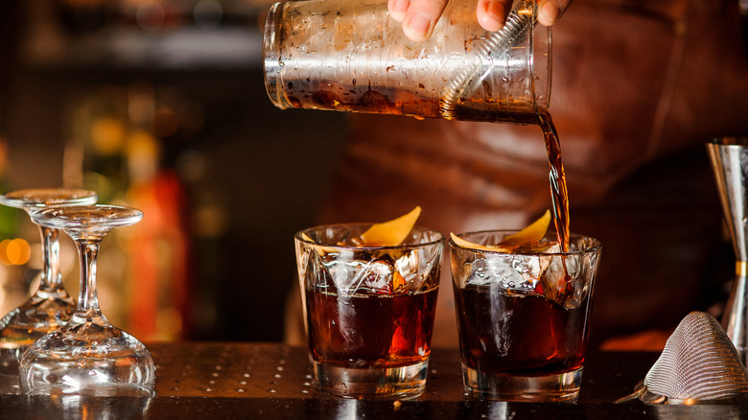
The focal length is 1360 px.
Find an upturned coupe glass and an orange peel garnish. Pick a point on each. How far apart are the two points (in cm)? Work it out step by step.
Upturned coupe glass: at (88, 328), depth ≈ 73.1 cm
Orange peel garnish: at (511, 239), depth ≈ 78.4 cm
Offset across the image ≈ 23.8 cm
Depth offset = 78.4 - 73.1 = 5.3 cm
Total distance = sqrt(offset across the image^2 + depth offset^2) = sqrt(23.8^2 + 5.3^2) = 24.4 cm
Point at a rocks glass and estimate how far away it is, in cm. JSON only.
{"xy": [369, 311], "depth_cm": 73.8}
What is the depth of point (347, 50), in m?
0.791
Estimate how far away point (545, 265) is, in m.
0.725
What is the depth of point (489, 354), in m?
0.739
